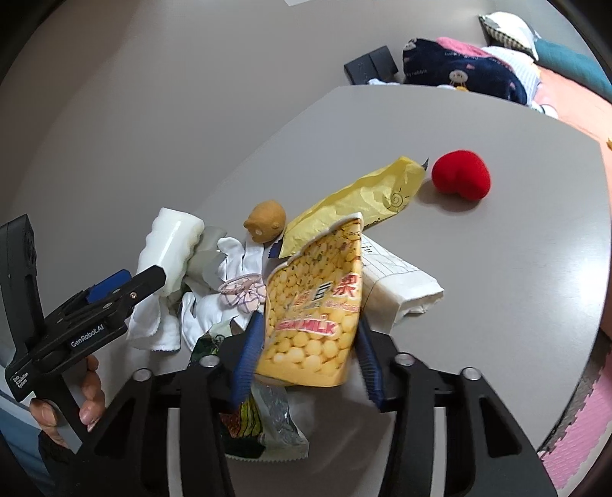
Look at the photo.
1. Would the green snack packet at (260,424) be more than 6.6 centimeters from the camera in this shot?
Yep
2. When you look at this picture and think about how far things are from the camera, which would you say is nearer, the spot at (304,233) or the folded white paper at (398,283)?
The folded white paper at (398,283)
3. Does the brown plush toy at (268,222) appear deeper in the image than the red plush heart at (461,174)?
Yep
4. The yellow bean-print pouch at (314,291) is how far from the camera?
12.3 centimeters
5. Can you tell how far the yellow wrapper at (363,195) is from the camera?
17.5 centimeters
